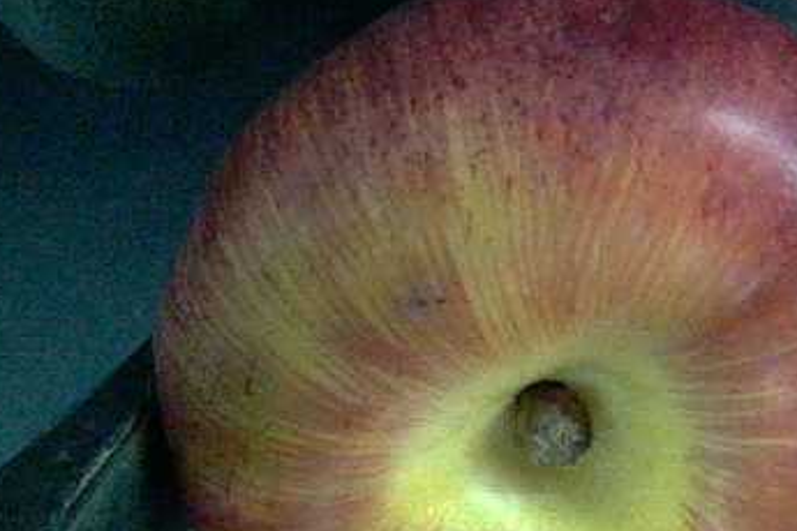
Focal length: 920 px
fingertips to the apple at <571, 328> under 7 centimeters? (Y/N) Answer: Y
